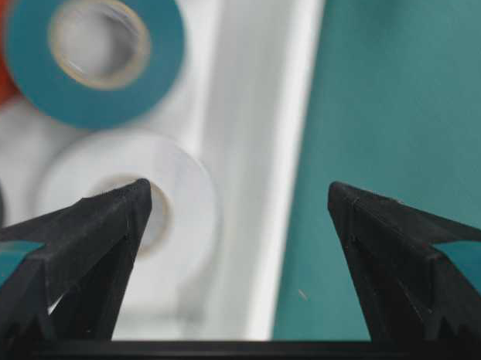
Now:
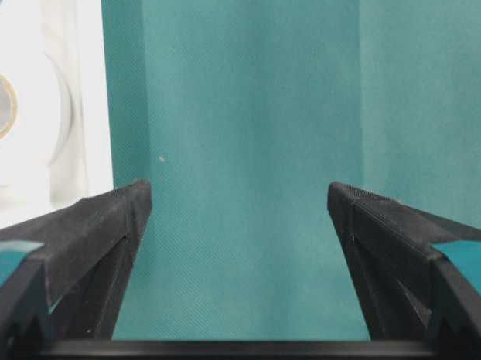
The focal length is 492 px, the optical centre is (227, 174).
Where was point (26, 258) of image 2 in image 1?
on the gripper
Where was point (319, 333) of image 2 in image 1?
out of view
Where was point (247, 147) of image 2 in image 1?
hidden
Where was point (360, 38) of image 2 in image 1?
out of view
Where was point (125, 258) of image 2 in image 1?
on the gripper
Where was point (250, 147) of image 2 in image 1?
hidden
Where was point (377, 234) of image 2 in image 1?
on the gripper
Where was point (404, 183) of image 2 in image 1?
out of view
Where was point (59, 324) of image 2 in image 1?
on the gripper
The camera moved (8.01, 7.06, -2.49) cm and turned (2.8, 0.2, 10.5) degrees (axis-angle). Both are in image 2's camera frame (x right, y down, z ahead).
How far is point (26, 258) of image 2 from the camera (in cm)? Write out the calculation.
In image 1: it moves with the camera, so can't triangulate
Depth ~ 9.5 cm
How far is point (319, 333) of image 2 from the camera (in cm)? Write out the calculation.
In image 1: out of view, so can't triangulate
Depth ~ 25.3 cm
